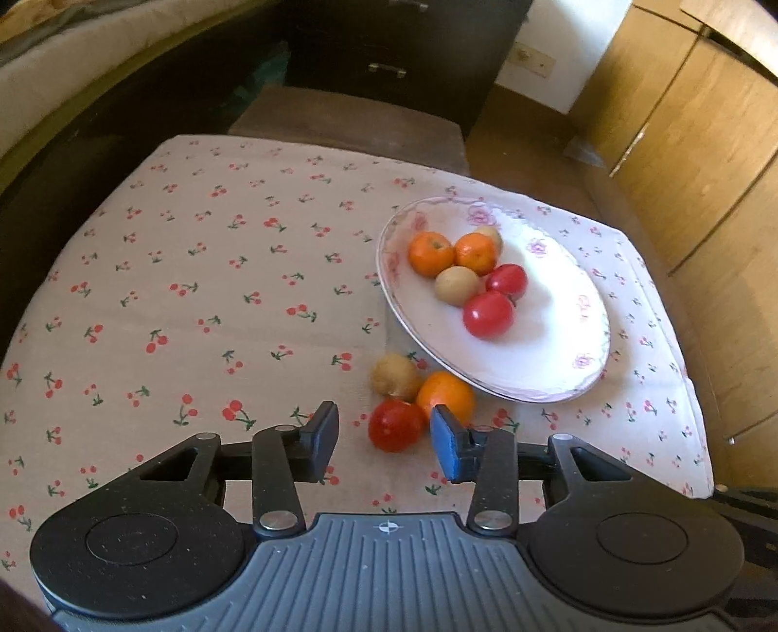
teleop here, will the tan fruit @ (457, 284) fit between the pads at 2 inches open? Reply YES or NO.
YES

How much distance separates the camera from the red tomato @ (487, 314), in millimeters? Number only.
228

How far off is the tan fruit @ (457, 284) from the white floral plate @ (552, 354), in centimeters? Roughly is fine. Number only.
9

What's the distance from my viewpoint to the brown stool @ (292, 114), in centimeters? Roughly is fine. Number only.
37

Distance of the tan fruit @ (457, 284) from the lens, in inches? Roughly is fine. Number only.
9

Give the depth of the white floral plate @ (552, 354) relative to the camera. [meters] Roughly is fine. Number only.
0.25

